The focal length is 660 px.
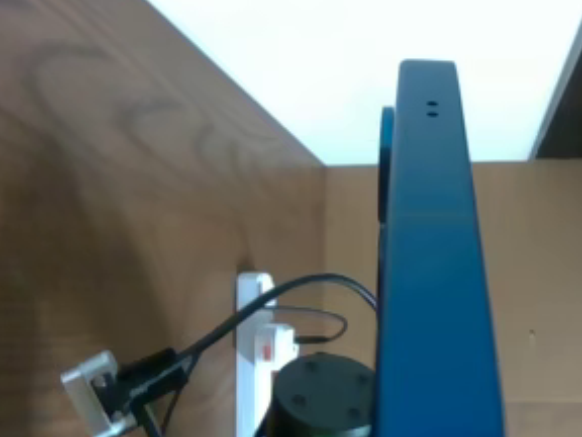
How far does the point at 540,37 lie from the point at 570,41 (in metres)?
0.034

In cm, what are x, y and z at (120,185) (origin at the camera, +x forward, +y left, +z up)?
(52.1, 12.2, 2.3)

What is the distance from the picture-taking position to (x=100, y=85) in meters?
0.500

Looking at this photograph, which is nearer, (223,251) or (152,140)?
(152,140)

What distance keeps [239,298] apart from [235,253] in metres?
0.050

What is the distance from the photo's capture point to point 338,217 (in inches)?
46.20

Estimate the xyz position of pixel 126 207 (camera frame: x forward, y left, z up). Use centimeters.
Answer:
(52.5, 11.9, 0.7)

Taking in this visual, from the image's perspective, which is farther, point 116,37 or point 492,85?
point 492,85

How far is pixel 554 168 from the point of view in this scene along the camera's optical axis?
3.456ft

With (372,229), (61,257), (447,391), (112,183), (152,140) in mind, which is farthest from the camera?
(372,229)

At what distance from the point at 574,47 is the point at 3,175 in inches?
20.26

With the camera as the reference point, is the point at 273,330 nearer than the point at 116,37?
No

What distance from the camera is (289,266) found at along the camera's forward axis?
96.1 centimetres

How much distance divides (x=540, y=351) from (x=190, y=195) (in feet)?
2.201

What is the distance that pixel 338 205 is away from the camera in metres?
1.174

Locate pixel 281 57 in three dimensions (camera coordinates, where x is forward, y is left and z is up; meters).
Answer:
(0.694, 0.005, 0.161)

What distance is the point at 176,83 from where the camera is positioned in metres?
0.620

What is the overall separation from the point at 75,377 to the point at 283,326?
420 millimetres

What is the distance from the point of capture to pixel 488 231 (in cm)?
107.3

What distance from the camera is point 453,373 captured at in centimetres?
6.8

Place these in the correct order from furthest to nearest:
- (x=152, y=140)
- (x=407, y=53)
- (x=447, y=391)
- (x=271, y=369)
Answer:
(x=271, y=369) > (x=407, y=53) > (x=152, y=140) > (x=447, y=391)

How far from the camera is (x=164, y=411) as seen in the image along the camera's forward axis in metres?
0.574

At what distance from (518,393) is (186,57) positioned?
74.0 centimetres
